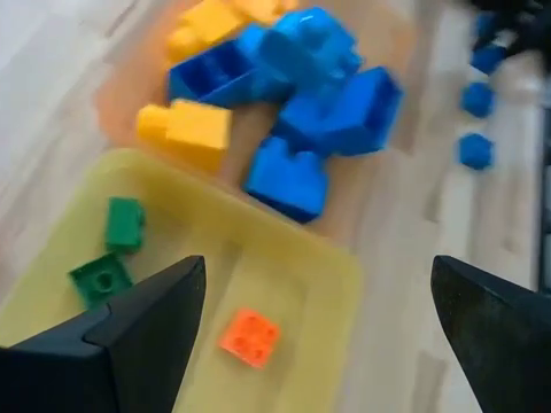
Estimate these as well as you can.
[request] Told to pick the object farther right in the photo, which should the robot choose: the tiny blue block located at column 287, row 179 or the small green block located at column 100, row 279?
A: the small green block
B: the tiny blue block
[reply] B
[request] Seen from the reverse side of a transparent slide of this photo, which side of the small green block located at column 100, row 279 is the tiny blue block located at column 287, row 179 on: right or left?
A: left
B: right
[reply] A
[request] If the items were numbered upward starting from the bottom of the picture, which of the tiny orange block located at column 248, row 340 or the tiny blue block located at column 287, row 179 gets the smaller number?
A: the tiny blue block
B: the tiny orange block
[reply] B
